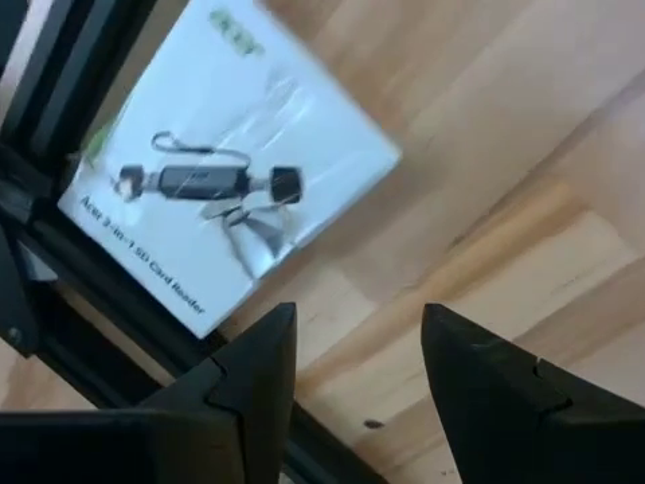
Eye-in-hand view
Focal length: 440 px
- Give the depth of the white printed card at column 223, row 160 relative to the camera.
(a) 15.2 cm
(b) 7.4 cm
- a
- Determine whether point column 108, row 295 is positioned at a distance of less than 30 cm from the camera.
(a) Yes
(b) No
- a
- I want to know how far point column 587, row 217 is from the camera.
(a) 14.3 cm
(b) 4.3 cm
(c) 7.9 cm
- a
